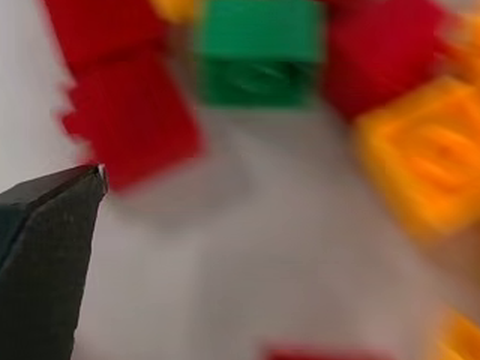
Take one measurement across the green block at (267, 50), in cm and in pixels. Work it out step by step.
Actual size ~ 3.2 cm
Endpoints: (192, 50), (324, 50)
Apparent size = 324 - 192 = 132 px
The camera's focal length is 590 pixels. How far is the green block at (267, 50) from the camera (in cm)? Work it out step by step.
Depth = focal length * actual size / apparent size = 590 * 3.2 / 132 = 14.3 cm
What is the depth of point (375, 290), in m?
0.146
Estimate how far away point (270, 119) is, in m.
0.166
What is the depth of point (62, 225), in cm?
8.5
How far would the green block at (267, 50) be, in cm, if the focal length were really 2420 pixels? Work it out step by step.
Depth = focal length * actual size / apparent size = 2420 * 3.2 / 132 = 58.7 cm
